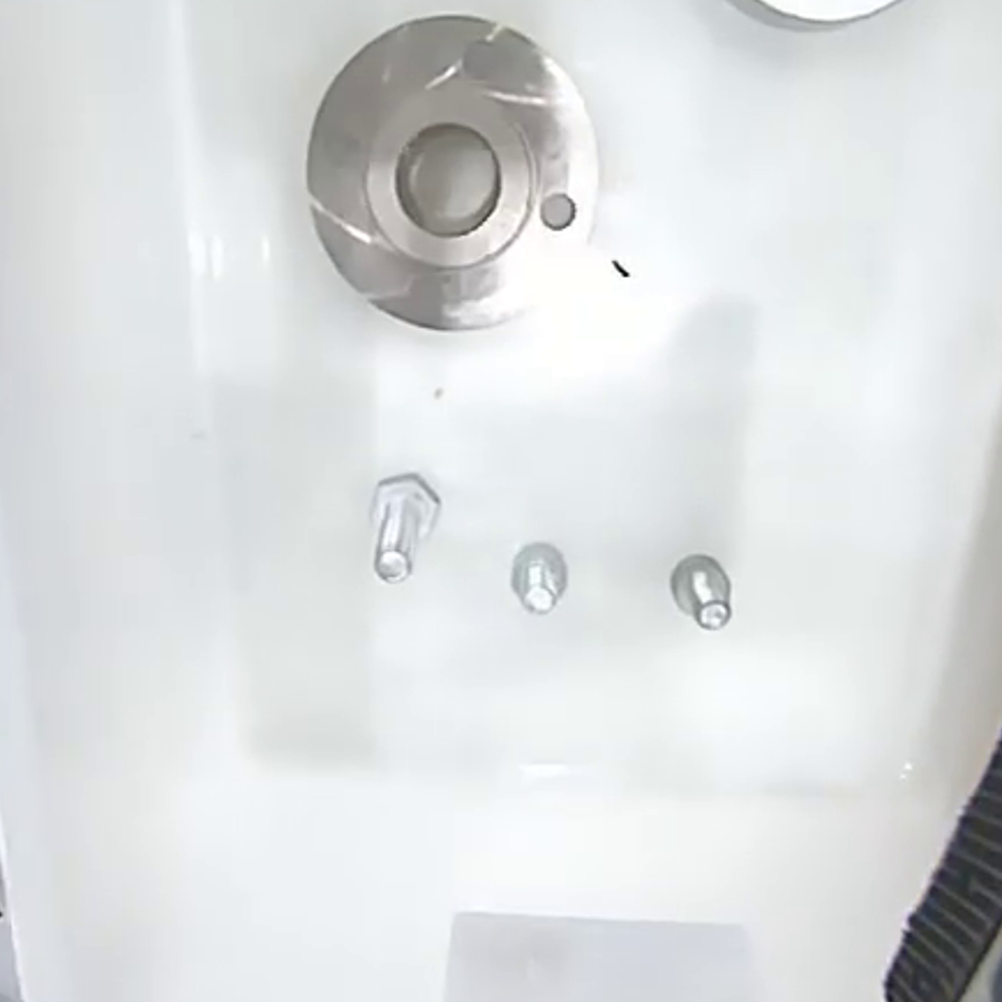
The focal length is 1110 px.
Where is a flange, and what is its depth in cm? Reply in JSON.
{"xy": [451, 172], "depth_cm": 20.0}
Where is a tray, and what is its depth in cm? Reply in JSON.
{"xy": [936, 409], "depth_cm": 23.5}
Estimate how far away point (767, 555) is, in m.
0.250
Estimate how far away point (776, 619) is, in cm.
25.6
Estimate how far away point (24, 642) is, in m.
0.163
